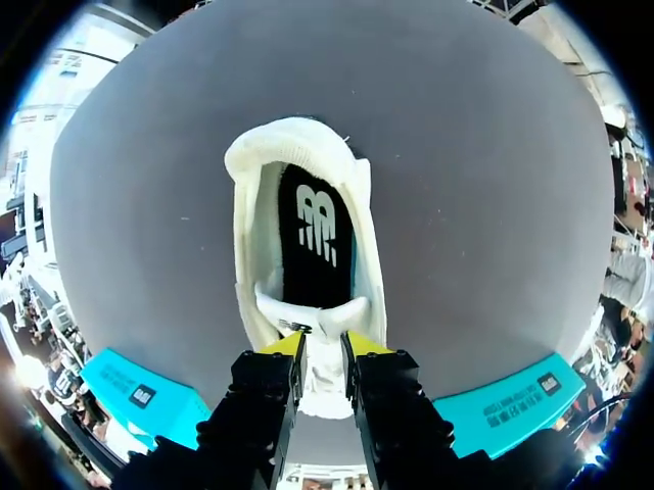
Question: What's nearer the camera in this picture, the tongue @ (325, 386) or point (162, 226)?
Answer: The tongue @ (325, 386).

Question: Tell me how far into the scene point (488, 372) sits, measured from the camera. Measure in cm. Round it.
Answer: 23 cm.

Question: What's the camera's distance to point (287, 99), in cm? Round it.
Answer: 16 cm.

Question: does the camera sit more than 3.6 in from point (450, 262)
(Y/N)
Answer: Y.

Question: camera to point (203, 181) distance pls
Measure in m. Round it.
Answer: 0.19 m.

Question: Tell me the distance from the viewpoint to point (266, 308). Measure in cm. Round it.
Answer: 11 cm.

